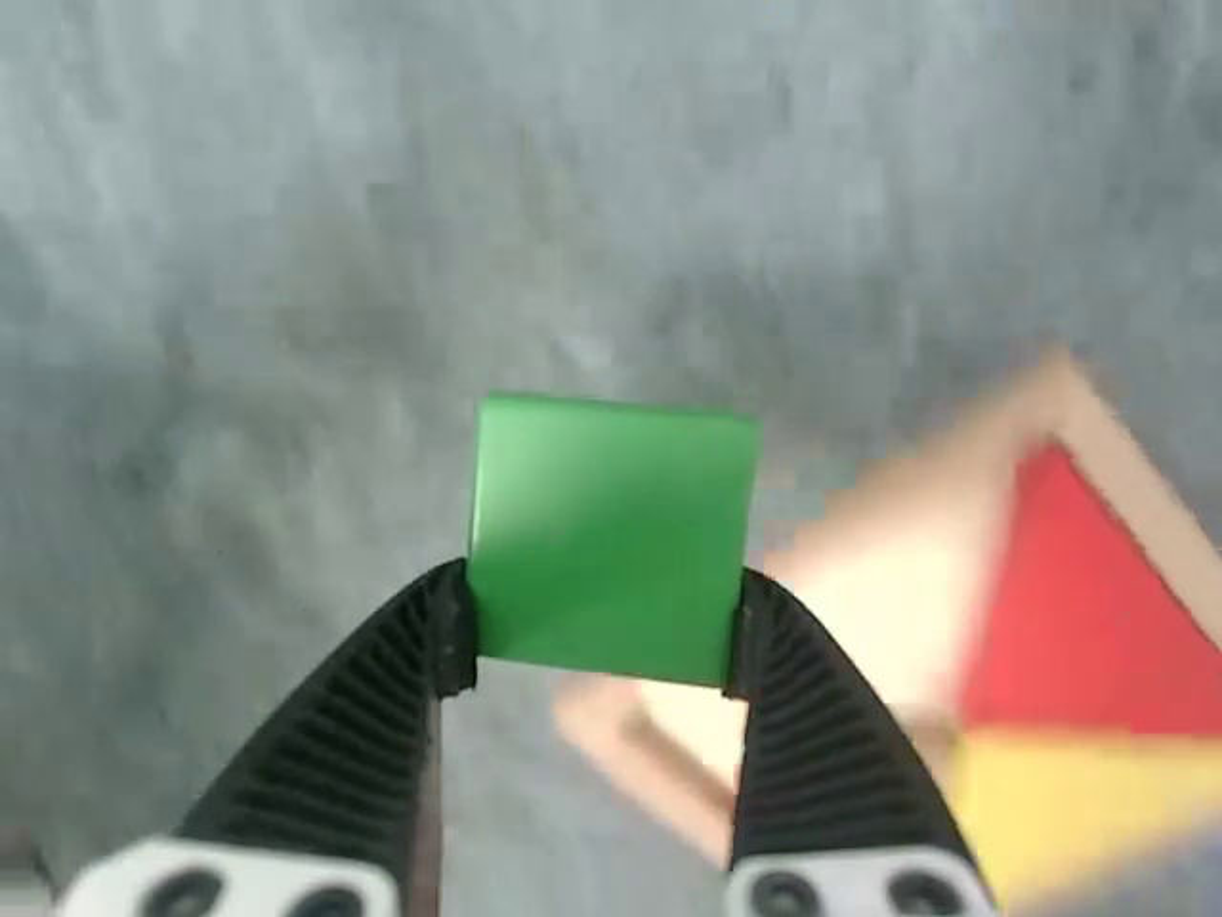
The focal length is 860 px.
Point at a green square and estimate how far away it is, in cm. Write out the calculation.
Pixel: (608, 520)
Edge pixels: (471, 526), (743, 551)
Span in pixels = √((743 − 471)² + (551 − 526)²) = 273 px
Actual span ≈ 3.8 cm
Distance from the camera = focal length × actual span / span in pixels = 860 × 3.8 / 273 = 12.0 cm
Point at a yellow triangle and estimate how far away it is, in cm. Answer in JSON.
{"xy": [1054, 810], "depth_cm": 18.8}
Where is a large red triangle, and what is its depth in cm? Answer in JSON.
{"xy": [1093, 648], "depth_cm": 16.8}
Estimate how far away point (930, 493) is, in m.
0.157
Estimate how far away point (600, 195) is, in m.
0.144
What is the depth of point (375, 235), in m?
0.147
